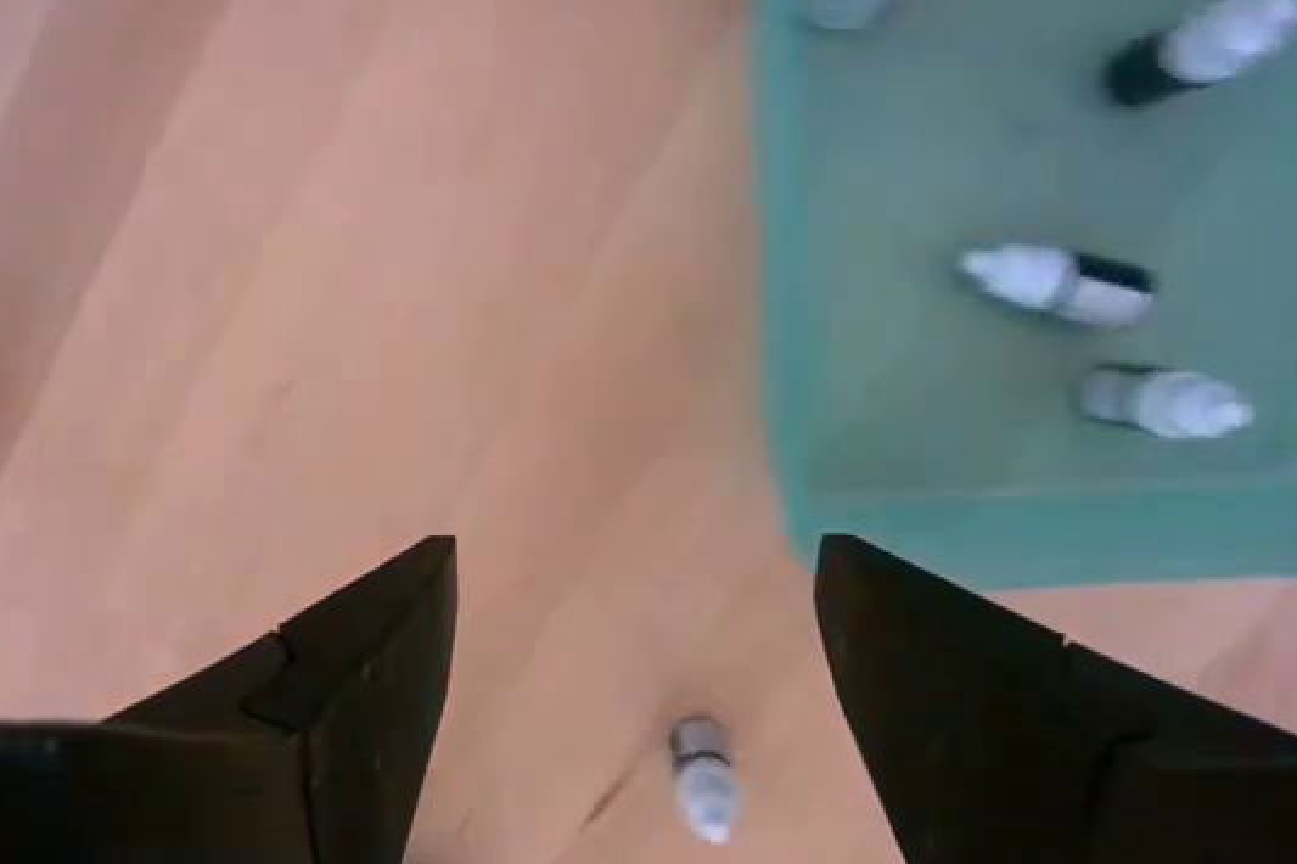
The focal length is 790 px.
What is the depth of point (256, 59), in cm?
24.1
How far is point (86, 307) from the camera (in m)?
0.255
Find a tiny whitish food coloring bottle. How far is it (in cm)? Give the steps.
Pixel: (1181, 405)
Endpoints: (1162, 437), (1171, 370)
Apparent span = sqrt((1171 - 1162)^2 + (437 - 370)^2) = 68 px
Physical span: about 2.0 cm
Distance from the camera = focal length * physical span / apparent span = 790 * 2.0 / 68 = 23.2 cm
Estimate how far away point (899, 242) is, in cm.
23.8
